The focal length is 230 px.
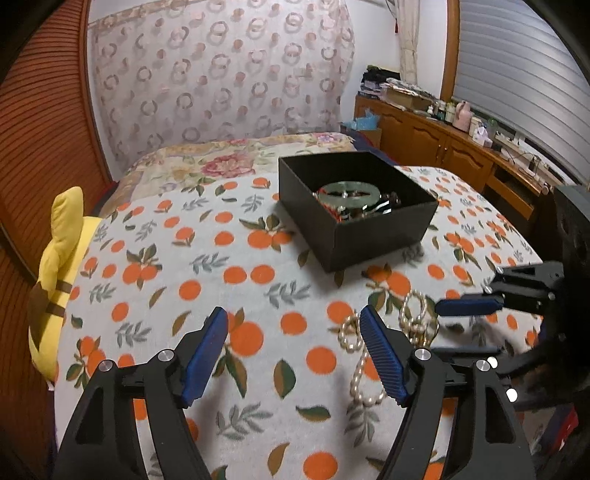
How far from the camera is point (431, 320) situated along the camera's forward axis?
163 mm

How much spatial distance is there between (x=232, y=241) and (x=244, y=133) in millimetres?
1953

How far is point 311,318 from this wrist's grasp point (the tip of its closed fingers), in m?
0.041

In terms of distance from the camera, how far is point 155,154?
1.013 m

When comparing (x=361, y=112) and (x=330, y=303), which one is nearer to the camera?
(x=330, y=303)

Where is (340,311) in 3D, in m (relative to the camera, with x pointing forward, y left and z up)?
(0.171, -0.036, -0.047)

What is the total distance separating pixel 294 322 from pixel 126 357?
0.140 meters

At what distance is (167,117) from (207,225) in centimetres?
190.2

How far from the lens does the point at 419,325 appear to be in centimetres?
15.4

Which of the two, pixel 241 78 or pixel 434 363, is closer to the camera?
pixel 434 363

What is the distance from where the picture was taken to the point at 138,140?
1.463 m

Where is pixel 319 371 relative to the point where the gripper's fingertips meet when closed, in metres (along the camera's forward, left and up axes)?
(0.007, -0.017, -0.046)

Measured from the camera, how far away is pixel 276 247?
0.713ft

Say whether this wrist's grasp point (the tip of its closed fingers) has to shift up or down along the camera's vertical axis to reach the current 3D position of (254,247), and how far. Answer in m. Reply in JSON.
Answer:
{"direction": "up", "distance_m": 0.039}

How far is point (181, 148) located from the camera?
109.2 cm

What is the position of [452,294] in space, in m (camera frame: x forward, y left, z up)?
(0.182, -0.156, -0.042)

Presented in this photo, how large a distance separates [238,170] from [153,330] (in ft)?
3.028

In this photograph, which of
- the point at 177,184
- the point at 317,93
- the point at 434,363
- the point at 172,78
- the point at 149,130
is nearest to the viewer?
the point at 434,363

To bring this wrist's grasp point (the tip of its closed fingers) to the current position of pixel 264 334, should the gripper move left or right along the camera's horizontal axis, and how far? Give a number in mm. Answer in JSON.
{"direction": "left", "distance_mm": 22}

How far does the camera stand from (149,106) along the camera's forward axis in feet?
4.298

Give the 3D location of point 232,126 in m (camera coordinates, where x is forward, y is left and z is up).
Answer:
(1.738, 0.552, 1.100)

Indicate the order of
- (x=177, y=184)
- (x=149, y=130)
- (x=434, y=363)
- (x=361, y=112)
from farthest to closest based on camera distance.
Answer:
1. (x=361, y=112)
2. (x=149, y=130)
3. (x=177, y=184)
4. (x=434, y=363)

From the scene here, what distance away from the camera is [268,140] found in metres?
1.226

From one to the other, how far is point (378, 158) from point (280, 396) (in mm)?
275

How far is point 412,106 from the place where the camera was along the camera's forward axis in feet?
4.307

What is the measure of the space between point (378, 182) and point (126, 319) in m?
0.316

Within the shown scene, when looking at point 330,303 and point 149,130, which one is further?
point 149,130
